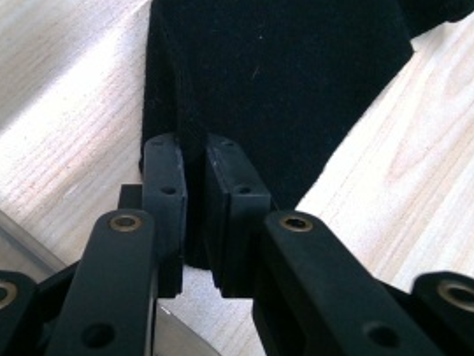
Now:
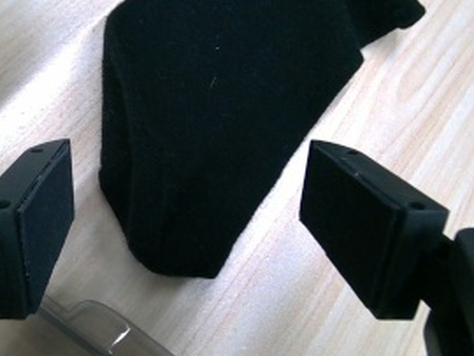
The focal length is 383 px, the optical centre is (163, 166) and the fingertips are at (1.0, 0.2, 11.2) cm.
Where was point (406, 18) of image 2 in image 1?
[458, 10]
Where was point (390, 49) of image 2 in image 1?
[439, 42]
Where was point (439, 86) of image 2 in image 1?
out of view
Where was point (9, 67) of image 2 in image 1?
[52, 51]
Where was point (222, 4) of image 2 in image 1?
out of view
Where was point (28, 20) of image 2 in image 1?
[72, 4]
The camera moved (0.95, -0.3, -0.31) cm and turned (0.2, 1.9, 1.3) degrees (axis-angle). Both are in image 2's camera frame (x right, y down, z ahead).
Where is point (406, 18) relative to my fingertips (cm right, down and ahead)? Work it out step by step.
Match in image 1: (458, 10)
Lens distortion: small
With the camera's turn undone = (458, 10) rotated by (-0.2, -1.9, -1.3) degrees = (434, 9)
Disparity in x = 434 − 406 = 28 px
Pixels from centre = 434 − 163 = 271 px
Depth = (focal length × move right − pixels from centre × move ahead) / disparity = (383 × 0.95 − 271 × (-0.31)) / 28 = (363.85 − (-84.01)) / 28 = 447.86 / 28 = 16.0 cm
Right of the camera ≈ 10.3 cm
Down from the camera ≈ -6.3 cm
From the fingertips = (right, down, depth) − fingertips = (10.3, -6.3, 16.0) − (1.0, 0.2, 11.2) = (9.3, -6.5, 4.8) cm
Between the fingers? no
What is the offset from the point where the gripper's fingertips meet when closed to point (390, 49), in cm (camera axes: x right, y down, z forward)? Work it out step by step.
Match in image 1: (439, 42)
Lens distortion: small
With the camera's turn undone = (439, 42) rotated by (-0.2, -1.9, -1.3) degrees = (417, 40)
Disparity in x = 417 − 390 = 27 px
Pixels from centre = 417 − 163 = 254 px
Depth = (focal length × move right − pixels from centre × move ahead) / disparity = (383 × 0.95 − 254 × (-0.31)) / 27 = (363.85 − (-78.74)) / 27 = 442.59 / 27 = 16.4 cm
Right of the camera ≈ 9.9 cm
Down from the camera ≈ -5.1 cm
From the fingertips = (right, down, depth) − fingertips = (9.9, -5.1, 16.4) − (1.0, 0.2, 11.2) = (8.9, -5.3, 5.2) cm
Between the fingers? no
